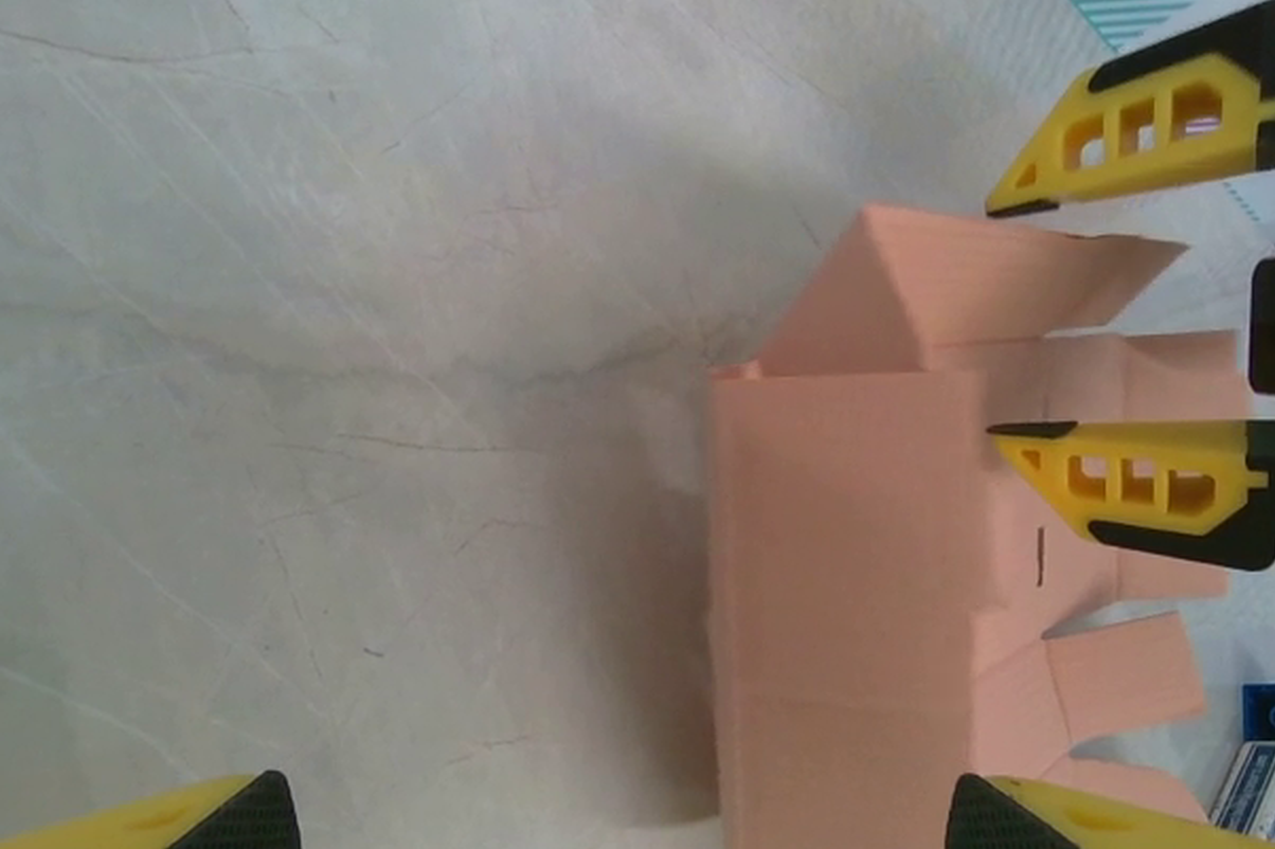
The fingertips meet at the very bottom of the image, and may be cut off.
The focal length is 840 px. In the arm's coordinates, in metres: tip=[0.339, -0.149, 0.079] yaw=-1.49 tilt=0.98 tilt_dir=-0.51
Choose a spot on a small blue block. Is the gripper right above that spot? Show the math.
Small blue block: pixel (1273, 706)
Spot straight below the gripper: (386, 805)
Error right in the picture ≈ 0.426 m
Error up in the picture ≈ 0.029 m
Picture right, in the arm's axes = (cos(yaw), sin(yaw)) = (cos(-1.49), sin(-1.49)) = (0.081, -0.997)
Picture up, in the arm's axes = (-sin(yaw), cos(yaw)) = (0.997, 0.081)
Move = error right × picture right + error up × picture up = 0.426 × (0.081, -0.997) + 0.029 × (0.997, 0.081) = (0.063, -0.422) m
New position = tip + move = (0.339, -0.149) + (0.063, -0.422) = (0.402, -0.571) m
Distance to move = √(0.063² + (-0.422)²) = 0.427 m
Lined up (within 0.02 m)? 0.427 ≥ 0.02, so no
